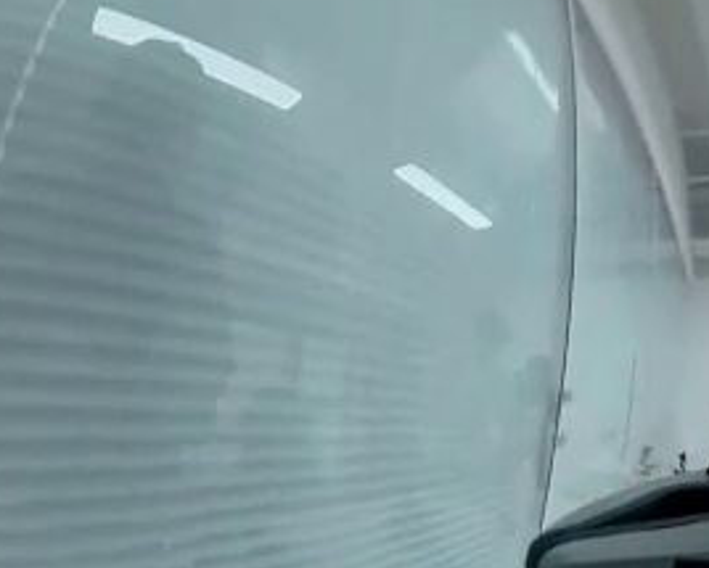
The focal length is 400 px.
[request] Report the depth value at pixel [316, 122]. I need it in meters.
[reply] 0.45 meters
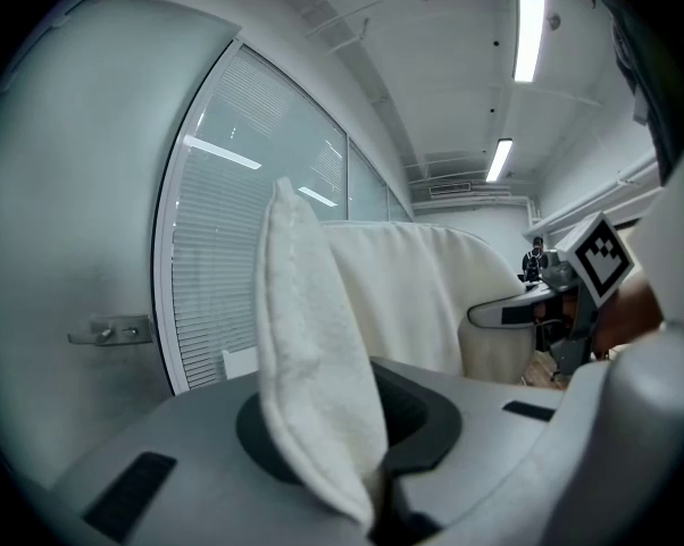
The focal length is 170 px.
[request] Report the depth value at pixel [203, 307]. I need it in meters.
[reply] 0.53 meters
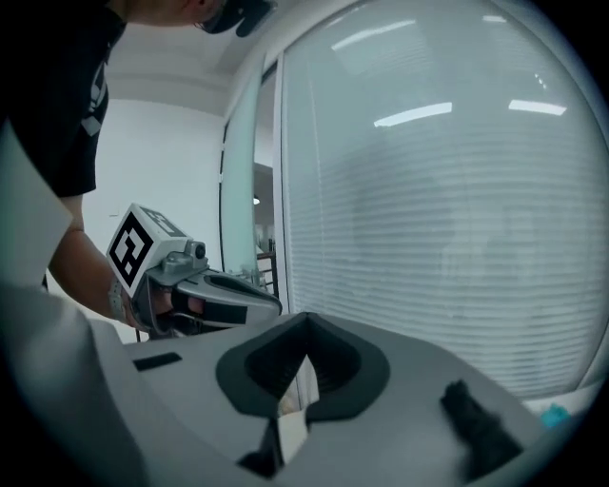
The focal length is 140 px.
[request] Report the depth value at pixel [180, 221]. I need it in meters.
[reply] 1.08 meters
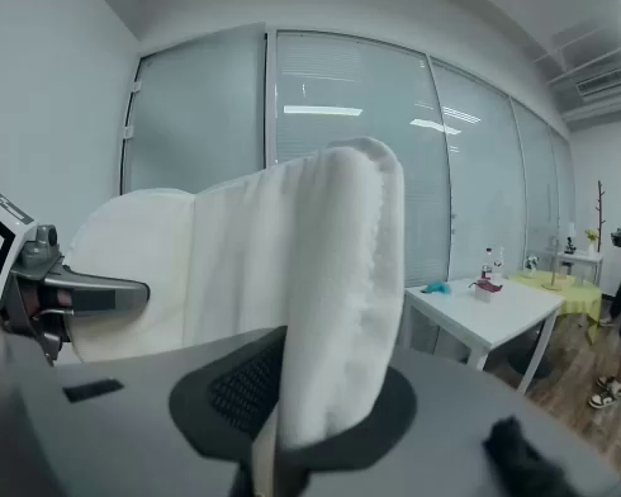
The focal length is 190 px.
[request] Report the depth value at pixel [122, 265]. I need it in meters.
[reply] 0.14 meters
